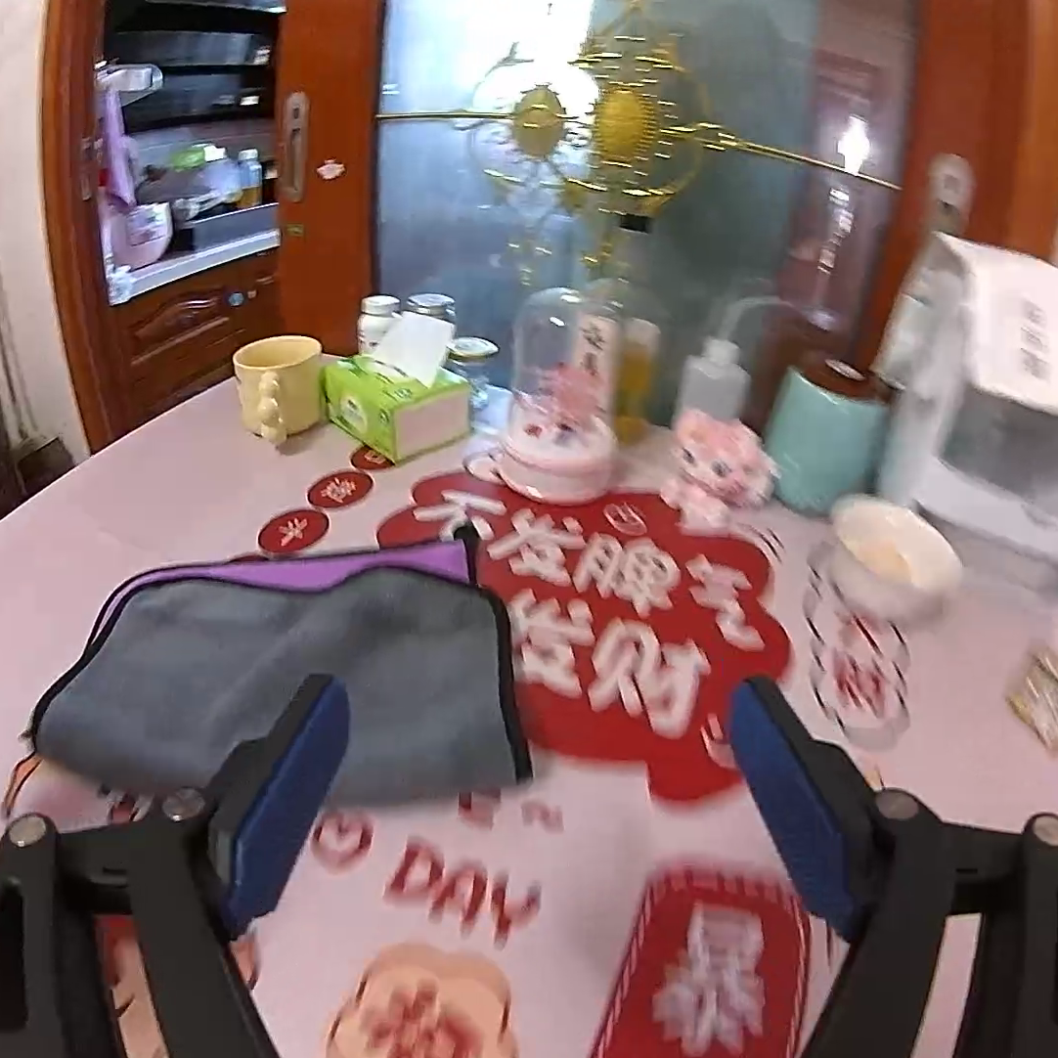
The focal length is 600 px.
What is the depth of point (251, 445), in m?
0.559
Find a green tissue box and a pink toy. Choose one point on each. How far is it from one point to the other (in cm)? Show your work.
Green tissue box: at (402, 418), depth ≈ 52.8 cm
Pink toy: at (723, 462), depth ≈ 49.4 cm
Difference across the image ≈ 28.5 cm
Depth difference = 52.8 − 49.4 = 3.4 cm
Straight-line distance = √(difference across the image² + depth difference²) = √(28.5² + 3.4²) = 28.7 cm
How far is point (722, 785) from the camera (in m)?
0.305
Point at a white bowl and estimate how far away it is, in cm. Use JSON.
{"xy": [897, 569], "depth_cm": 40.4}
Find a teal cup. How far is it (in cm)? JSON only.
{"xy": [820, 436], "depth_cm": 49.6}
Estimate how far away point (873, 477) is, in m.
0.520
